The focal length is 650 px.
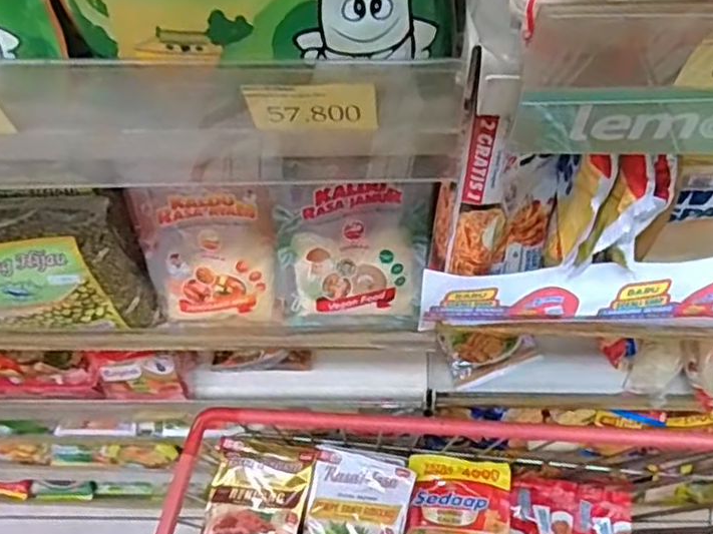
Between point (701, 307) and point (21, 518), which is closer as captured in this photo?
point (701, 307)

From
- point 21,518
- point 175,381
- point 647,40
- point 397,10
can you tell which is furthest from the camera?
point 21,518

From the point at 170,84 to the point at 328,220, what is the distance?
0.197 metres

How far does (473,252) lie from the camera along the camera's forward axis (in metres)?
0.388

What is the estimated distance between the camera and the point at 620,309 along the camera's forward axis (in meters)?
0.396

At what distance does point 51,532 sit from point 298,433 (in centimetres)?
86.8

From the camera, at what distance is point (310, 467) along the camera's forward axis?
0.681 m

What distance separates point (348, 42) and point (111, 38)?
0.088 m

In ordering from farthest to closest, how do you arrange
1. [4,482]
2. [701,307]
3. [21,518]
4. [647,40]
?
[21,518] > [4,482] > [701,307] > [647,40]

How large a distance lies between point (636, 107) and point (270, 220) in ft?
0.885

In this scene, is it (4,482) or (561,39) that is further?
(4,482)

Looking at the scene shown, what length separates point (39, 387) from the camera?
0.713m

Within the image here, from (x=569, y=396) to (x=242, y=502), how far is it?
0.360 meters

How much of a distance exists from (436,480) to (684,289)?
1.243 ft

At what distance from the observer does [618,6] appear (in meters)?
0.194

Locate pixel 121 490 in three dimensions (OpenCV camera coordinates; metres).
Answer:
(-0.434, 0.416, 1.243)

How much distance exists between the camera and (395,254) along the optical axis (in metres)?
0.462

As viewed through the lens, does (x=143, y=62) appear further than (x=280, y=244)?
No

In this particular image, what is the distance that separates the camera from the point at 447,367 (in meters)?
0.700

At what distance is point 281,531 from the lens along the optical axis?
0.659 metres

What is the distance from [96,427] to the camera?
2.903ft

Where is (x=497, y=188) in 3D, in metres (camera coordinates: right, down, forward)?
(0.077, -0.043, 0.352)

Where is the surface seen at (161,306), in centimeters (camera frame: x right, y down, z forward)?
(-14.8, 3.0, 51.0)
